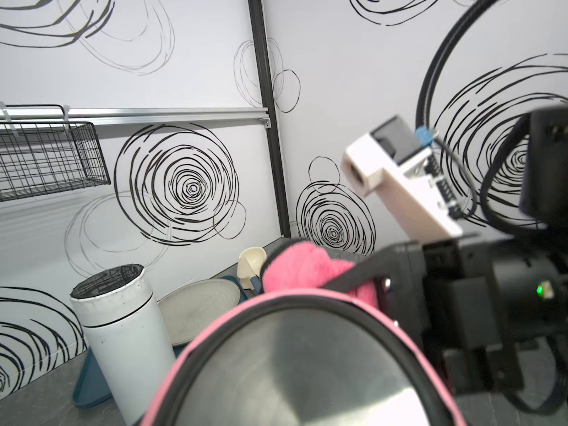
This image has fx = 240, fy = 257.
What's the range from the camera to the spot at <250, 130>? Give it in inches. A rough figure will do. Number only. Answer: 32
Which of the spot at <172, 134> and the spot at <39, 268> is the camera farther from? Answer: spot at <172, 134>
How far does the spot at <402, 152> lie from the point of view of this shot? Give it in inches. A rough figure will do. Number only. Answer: 6
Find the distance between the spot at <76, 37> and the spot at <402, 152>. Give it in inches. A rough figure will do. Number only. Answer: 25
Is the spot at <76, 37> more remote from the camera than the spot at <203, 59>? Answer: no
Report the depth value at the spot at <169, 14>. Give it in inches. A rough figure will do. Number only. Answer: 24
